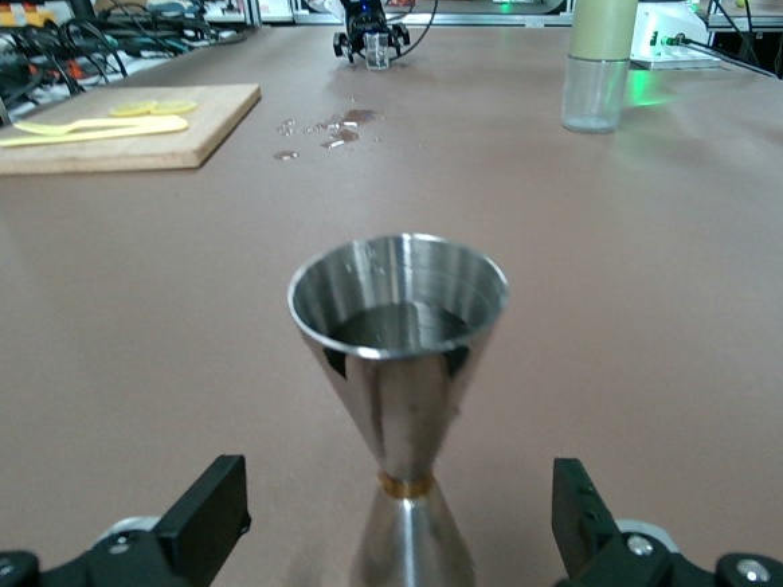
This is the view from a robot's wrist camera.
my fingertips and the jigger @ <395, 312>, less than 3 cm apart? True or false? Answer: false
